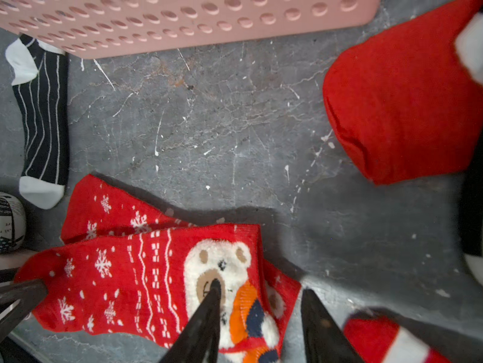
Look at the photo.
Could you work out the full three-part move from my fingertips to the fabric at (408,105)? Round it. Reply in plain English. The gripper-frame move from the fingertips to the fabric at (408,105) is 0.08 m to the right, 0.07 m up and 0.06 m forward.
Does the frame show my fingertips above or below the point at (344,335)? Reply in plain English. The fingertips appear above the point at (344,335) in the frame.
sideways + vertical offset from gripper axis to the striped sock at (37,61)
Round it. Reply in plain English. In gripper coordinates, pointing the fingers straight at the striped sock at (37,61) calls for a shift of 0.26 m to the left and 0.10 m up.
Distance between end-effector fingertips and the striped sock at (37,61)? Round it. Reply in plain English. Straight-line range from the fingertips to the striped sock at (37,61): 0.34 m.
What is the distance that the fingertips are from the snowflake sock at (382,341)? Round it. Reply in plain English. The snowflake sock at (382,341) sits 0.08 m from the gripper's fingertips.
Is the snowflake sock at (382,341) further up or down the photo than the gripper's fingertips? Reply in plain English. The snowflake sock at (382,341) is further down in the photo.
